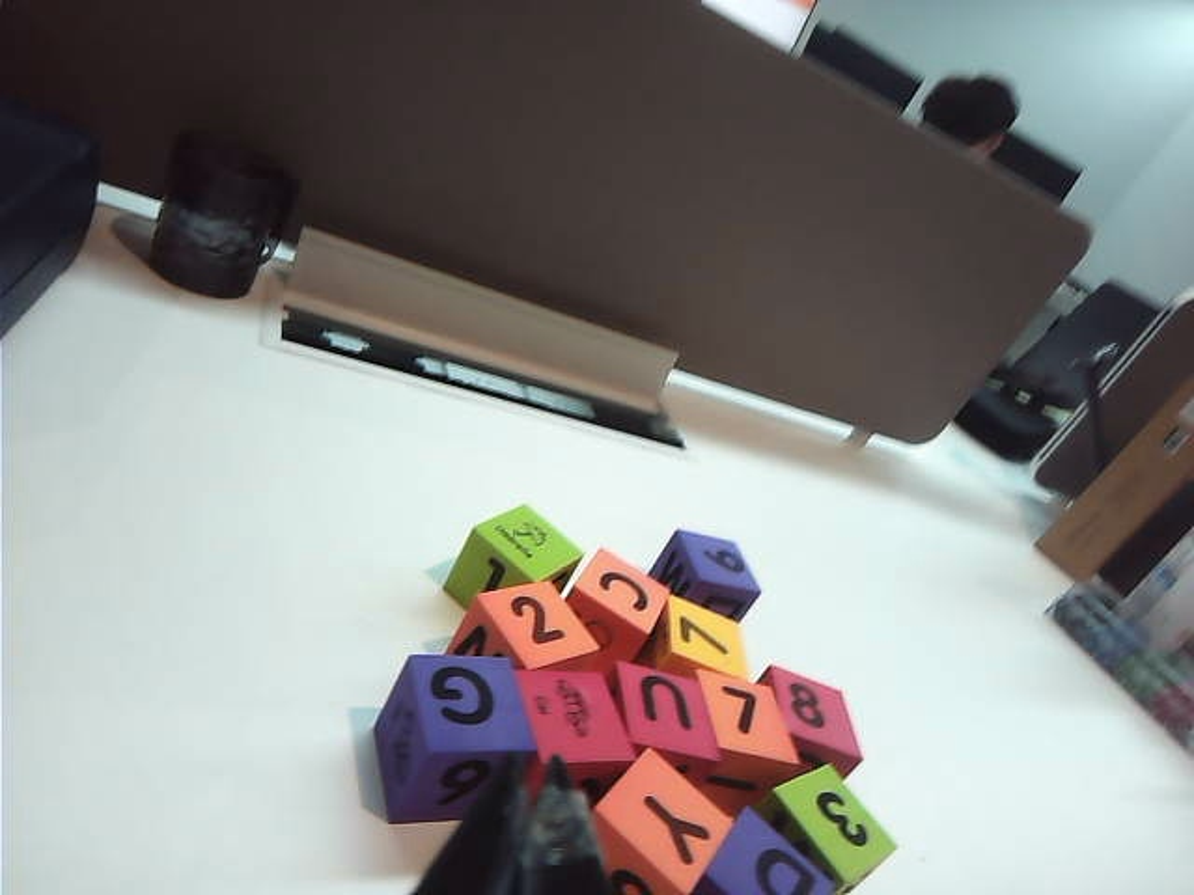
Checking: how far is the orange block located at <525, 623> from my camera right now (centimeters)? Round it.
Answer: 43 cm
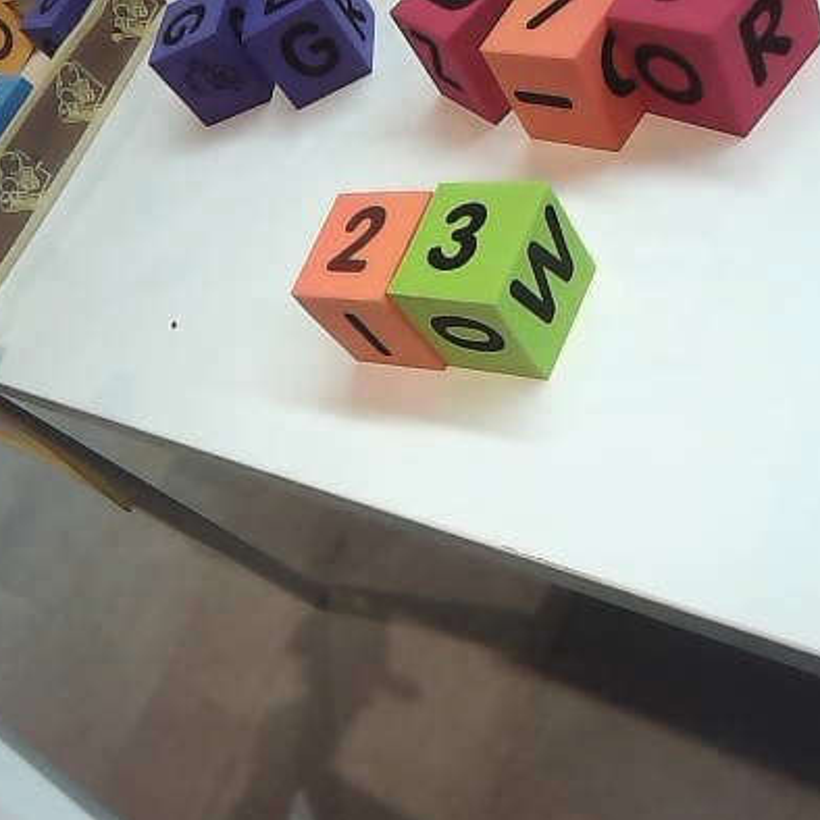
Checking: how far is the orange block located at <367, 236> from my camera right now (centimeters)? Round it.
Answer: 37 cm
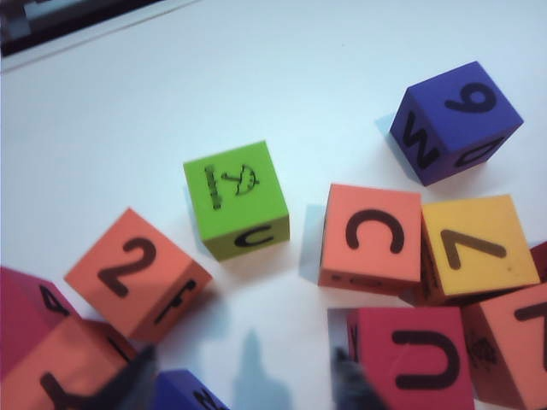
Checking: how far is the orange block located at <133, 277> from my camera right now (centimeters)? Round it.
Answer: 21 cm
